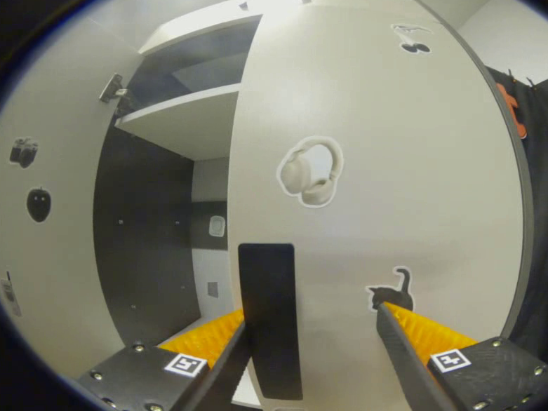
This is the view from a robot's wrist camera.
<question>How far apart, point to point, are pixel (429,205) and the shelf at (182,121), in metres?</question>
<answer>0.325 metres</answer>
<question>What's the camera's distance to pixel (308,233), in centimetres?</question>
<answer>13.2 centimetres</answer>
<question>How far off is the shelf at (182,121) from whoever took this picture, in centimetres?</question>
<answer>29.4 centimetres</answer>
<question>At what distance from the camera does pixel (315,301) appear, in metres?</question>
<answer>0.127 metres</answer>
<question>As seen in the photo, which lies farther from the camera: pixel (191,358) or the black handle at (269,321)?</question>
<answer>the black handle at (269,321)</answer>
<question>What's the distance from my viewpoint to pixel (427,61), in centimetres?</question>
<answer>12.8 centimetres</answer>
